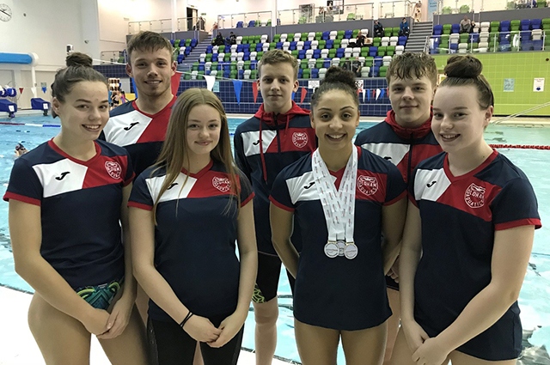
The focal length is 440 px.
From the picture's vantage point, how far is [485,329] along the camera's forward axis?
4.67ft

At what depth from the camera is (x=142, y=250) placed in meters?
1.62

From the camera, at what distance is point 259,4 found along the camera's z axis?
2547 cm

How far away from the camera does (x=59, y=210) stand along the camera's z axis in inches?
61.1

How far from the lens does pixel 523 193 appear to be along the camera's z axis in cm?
134

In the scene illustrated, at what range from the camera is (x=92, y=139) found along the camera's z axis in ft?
5.45

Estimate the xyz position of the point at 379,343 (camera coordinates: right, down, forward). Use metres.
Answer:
(0.40, 0.62, 1.70)

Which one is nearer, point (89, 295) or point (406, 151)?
point (89, 295)

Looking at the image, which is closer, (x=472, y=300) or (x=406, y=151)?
(x=472, y=300)

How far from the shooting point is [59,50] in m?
23.7

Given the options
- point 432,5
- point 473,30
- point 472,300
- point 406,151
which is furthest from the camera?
point 432,5

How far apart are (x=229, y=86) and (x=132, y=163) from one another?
54.8 feet

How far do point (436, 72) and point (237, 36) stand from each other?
22247 millimetres

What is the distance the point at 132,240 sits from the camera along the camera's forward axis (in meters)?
1.63

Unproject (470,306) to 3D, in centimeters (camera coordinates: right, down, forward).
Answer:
(62, 40, 142)

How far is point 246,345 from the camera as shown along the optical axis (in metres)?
2.73

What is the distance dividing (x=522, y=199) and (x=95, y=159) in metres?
1.47

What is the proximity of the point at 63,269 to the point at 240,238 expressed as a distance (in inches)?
25.8

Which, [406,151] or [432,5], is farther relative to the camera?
[432,5]

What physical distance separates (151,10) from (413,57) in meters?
28.2

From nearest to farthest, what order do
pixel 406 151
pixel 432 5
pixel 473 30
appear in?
pixel 406 151
pixel 473 30
pixel 432 5

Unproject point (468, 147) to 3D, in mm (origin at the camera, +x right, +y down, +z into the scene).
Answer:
(640, -116, 1469)

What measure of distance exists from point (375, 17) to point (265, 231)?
21.5 meters
